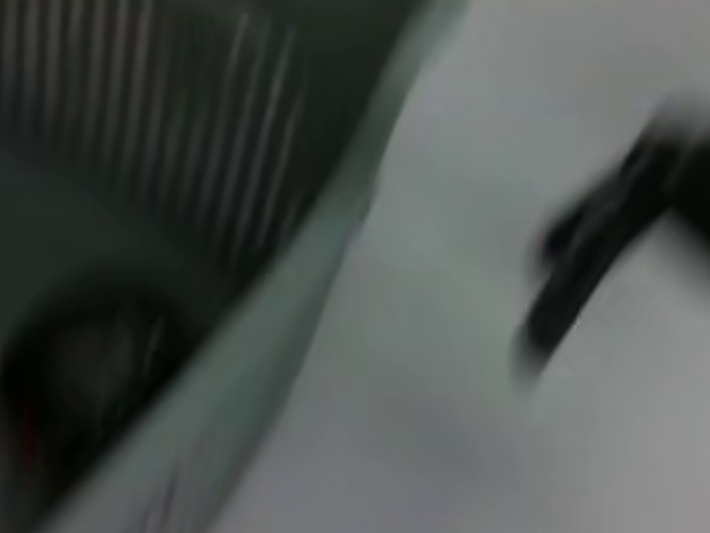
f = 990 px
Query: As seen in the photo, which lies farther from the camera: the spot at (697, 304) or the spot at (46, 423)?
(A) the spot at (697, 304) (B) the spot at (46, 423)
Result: (A)
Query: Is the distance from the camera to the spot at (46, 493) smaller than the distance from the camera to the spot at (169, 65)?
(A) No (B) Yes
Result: (B)
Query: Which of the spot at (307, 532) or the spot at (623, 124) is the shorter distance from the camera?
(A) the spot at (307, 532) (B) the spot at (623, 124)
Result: (A)
